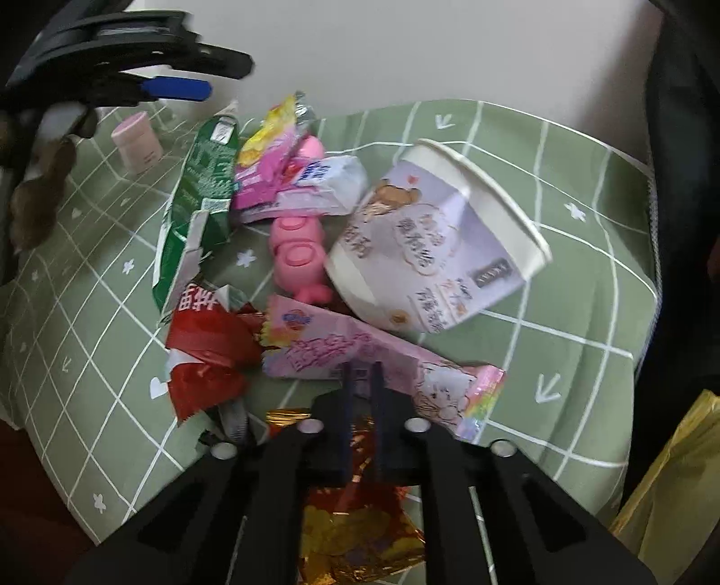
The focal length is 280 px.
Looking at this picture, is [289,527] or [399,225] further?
[399,225]

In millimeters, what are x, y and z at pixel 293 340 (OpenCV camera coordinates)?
(-30, 16, 119)

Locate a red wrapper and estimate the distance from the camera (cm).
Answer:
(207, 355), 10.1 cm

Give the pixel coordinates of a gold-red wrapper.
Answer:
(355, 530)

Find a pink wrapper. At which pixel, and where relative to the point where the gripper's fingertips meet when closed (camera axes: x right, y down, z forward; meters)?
[360,355], offset (-0.001, -0.015, -0.014)

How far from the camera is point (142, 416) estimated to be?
0.372 feet

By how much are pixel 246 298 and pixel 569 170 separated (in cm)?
21.3

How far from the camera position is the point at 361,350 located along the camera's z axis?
0.375 ft

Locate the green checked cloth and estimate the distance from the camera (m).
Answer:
[562,324], 0.100 m

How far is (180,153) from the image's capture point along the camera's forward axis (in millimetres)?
232

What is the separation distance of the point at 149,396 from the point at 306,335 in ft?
0.349

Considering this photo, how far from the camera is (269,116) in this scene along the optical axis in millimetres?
170

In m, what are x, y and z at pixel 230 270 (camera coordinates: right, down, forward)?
(-0.082, -0.021, 0.160)

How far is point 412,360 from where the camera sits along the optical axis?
4.31 inches

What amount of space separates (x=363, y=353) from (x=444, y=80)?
19.9 centimetres

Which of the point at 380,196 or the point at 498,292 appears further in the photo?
the point at 380,196

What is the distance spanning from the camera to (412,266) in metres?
0.118

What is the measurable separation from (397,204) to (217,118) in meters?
0.155

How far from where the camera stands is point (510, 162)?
13.2 cm

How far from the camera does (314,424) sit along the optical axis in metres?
0.076

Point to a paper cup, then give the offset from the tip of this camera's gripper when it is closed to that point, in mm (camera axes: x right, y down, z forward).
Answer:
(441, 251), offset (33, -58, -16)

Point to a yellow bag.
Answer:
(675, 485)

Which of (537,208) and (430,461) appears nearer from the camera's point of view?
(430,461)
